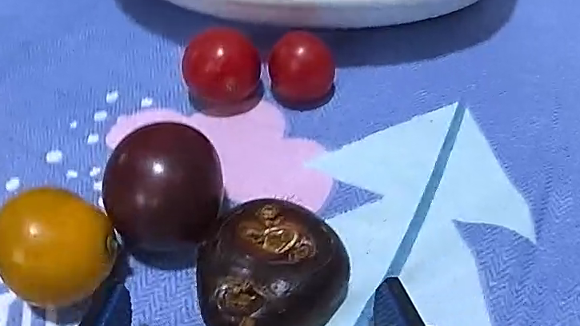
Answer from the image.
Question: On a slide of this picture viewed from its printed side, which way from the yellow tomato at (52, 246) is the purple plum, left or right?
Answer: right

Question: To push the purple plum away from the yellow tomato at (52, 246), should I put my hand on the right or left side of the purple plum, as seen from the camera?
Answer: left

Question: After mirroring the image top-to-bottom, which would appear higher, the yellow tomato at (52, 246) or the purple plum?
Answer: the yellow tomato

Question: Once the picture is rotated 180 degrees, which would have the smaller top-origin y pixel value, the yellow tomato at (52, 246) or the purple plum?
Answer: the yellow tomato

